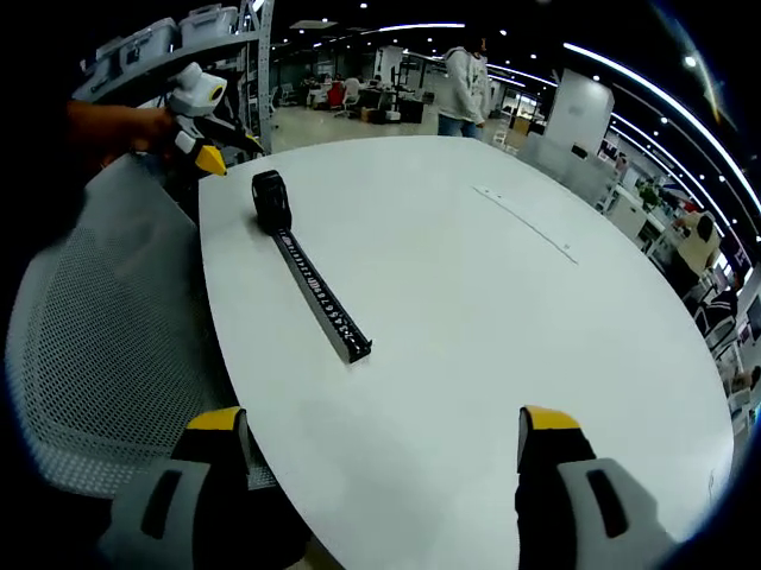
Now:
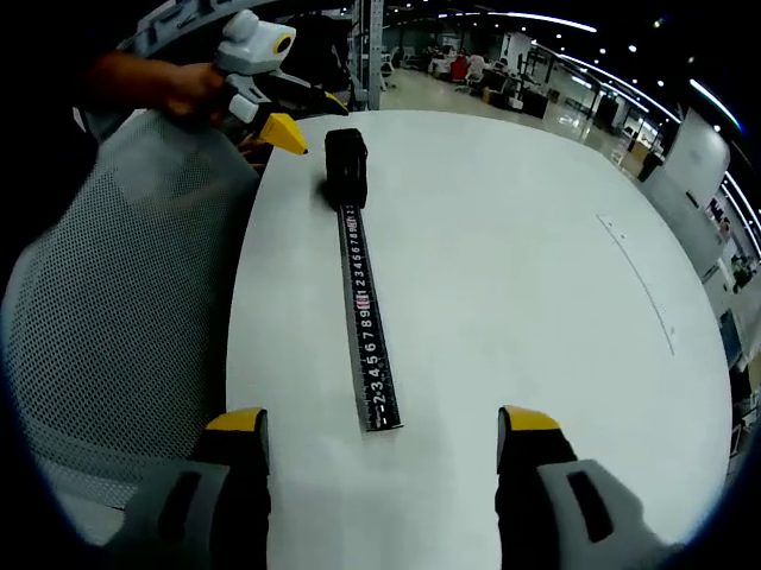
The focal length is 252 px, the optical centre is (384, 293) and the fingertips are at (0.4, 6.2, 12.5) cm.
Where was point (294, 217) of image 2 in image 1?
[239, 244]
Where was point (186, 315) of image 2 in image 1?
[167, 334]
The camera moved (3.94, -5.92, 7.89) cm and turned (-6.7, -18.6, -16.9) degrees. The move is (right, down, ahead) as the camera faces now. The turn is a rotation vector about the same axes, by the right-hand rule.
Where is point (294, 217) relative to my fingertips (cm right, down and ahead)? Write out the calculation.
Same point in image 1: (239, 244)
Lens distortion: too large to triangulate
Depth ≈ 27.6 cm
Right of the camera ≈ -10.7 cm
Down from the camera ≈ -9.0 cm
From the fingertips = (right, down, depth) - fingertips = (-10.7, -9.0, 27.6) - (0.4, 6.2, 12.5) = (-11.1, -15.2, 15.1) cm
Between the fingers? no
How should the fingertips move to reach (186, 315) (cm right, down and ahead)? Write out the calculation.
Same point in image 1: (167, 334)
Lens distortion: large, but it mostly cancels out here
Without the rotation = (167, 334) rotated by (6.7, 18.6, 16.9) degrees = (283, 257)
Shift in x = 283 - 186 = 97 px
Pixels from centre = 283 - 384 = -101 px
Depth = (focal length × move right - pixels from centre × move ahead) / shift = (252 × 3.94 - (-101) × 7.89) / 97 = (992.88 - (-796.89)) / 97 = 1789.77 / 97 = 18.5 cm
Right of the camera ≈ -19.0 cm
Down from the camera ≈ 2.1 cm
From the fingertips = (right, down, depth) - fingertips = (-19.0, 2.1, 18.5) - (0.4, 6.2, 12.5) = (-19.4, -4.1, 6.0) cm
Between the fingers? no
